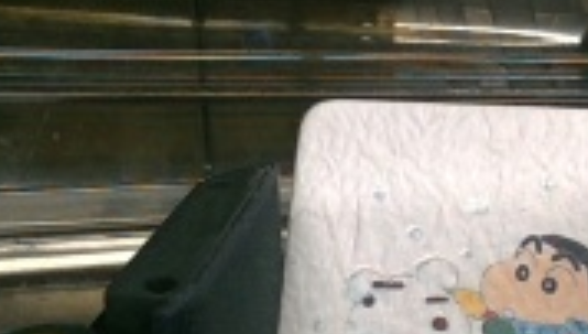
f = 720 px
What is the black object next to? The black object is next to a white item with cartoon drawings.
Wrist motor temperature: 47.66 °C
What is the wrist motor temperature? 47.66 °C
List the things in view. black object, white item with cartoon print, shiny reflective surface
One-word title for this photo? Cartoon
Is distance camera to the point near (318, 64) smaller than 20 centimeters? Yes
